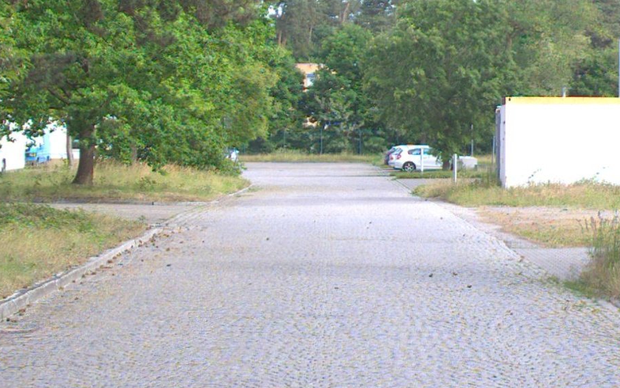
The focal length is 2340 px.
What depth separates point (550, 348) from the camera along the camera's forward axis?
18115 millimetres

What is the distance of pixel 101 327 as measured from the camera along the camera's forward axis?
20.3 metres

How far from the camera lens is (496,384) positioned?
49.8ft

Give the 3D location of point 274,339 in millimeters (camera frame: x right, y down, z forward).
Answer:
(-279, 1132, 18289)

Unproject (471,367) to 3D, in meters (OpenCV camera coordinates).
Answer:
(1.13, 1.20, 16.26)

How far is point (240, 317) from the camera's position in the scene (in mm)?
20766

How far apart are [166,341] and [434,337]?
219 centimetres

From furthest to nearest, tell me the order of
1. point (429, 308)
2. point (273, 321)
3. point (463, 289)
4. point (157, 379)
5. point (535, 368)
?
point (463, 289) > point (429, 308) > point (273, 321) > point (535, 368) > point (157, 379)

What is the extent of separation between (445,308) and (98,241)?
10.6 meters

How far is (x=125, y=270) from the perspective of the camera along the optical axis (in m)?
29.4

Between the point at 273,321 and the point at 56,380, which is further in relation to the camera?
the point at 273,321

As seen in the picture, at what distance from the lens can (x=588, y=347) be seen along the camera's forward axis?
18.4 meters

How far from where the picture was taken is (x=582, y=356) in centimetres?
1756

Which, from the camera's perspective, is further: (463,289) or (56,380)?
(463,289)

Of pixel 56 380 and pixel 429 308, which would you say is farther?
pixel 429 308

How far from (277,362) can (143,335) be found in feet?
9.74

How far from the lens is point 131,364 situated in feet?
54.2

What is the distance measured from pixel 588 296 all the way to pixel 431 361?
8873 millimetres

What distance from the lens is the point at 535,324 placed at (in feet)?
68.4

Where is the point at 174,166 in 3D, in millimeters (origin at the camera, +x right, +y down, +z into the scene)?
(-4282, -867, 74327)

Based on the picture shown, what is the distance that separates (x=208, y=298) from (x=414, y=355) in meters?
6.66

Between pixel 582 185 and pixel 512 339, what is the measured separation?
41.4 meters

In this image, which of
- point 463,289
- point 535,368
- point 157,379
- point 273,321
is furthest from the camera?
point 463,289
